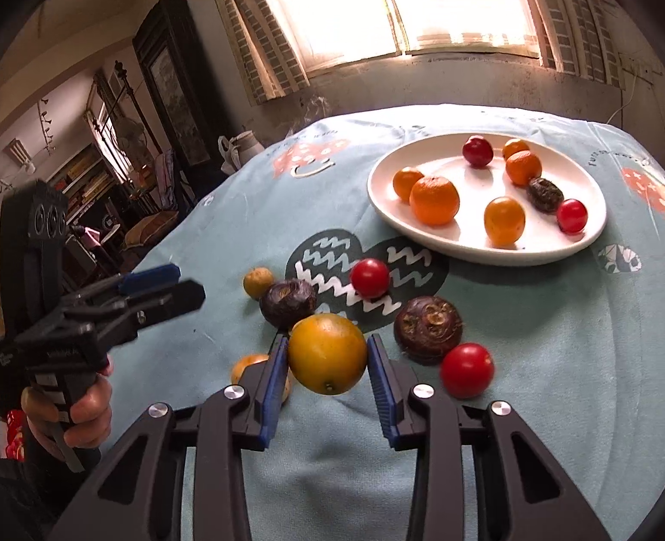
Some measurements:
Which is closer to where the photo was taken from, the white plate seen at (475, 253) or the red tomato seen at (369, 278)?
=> It's the white plate.
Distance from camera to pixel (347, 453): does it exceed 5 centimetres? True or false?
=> True.
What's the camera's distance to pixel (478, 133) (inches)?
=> It's about 11.5 inches away.
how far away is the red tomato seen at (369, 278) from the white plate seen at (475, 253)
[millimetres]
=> 77 millimetres
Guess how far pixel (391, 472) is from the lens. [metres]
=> It's 0.107 metres away.
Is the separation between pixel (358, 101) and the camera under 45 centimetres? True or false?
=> False.
